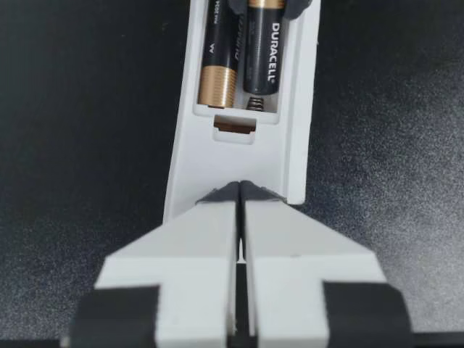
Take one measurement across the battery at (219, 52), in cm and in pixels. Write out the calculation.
Physical size ~ 1.5 cm
Opposite edges: (203, 51), (239, 55)
Size in the image = sqrt((239 - 203)**2 + (55 - 51)**2) = 36 px
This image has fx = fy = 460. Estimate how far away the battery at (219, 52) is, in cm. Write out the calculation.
Depth = focal length * physical size / size in the image = 460 * 1.5 / 36 = 19.2 cm
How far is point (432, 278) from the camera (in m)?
0.202
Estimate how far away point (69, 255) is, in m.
0.198
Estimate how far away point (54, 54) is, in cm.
20.3
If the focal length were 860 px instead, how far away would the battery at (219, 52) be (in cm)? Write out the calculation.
Depth = focal length * physical size / size in the image = 860 * 1.5 / 36 = 35.8 cm
